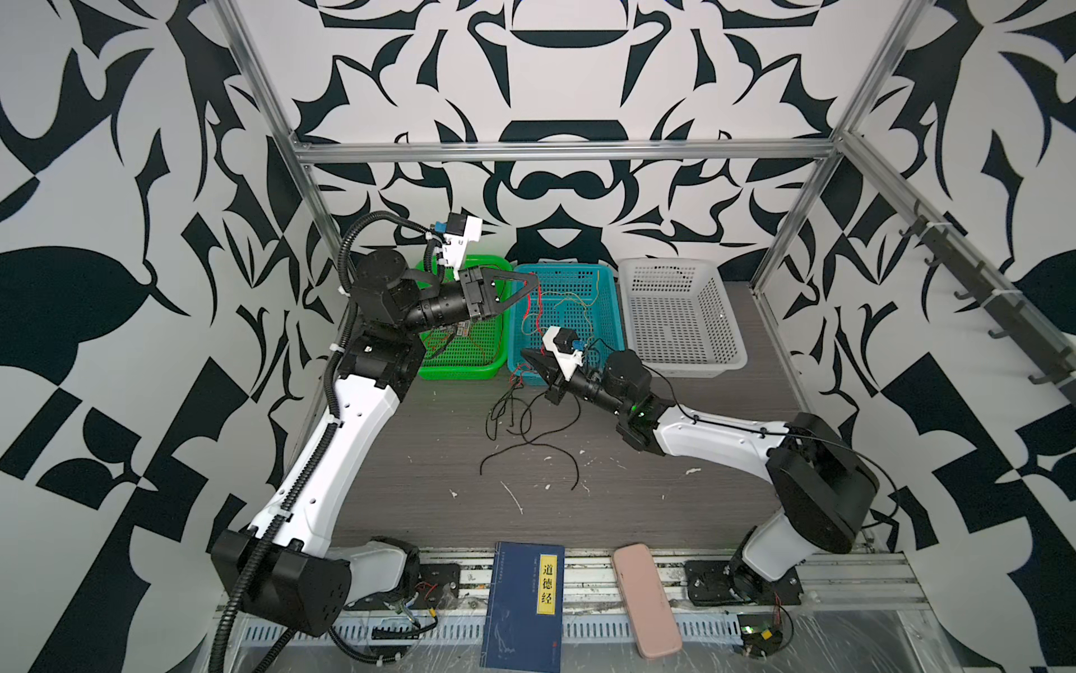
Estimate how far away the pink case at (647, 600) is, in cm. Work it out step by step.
Real span ~ 7.3 cm
Edge pixels: (626, 605), (668, 594)
Span in pixels = sqrt((668 - 626)**2 + (605 - 594)**2) = 43 px
Focal length ~ 420 px
Depth = focal length * real span / span in pixels = 420 * 7.3 / 43 = 71.3 cm
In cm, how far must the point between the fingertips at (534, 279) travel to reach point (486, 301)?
7.8
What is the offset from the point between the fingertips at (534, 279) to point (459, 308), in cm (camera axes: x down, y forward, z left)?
4.3, -3.8, 9.7
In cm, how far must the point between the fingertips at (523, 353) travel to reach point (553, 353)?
11.3
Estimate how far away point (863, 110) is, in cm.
88.2
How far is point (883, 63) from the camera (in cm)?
81.8
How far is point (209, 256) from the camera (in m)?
0.732
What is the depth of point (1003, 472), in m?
0.617
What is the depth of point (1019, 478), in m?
0.599
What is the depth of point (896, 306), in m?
0.808
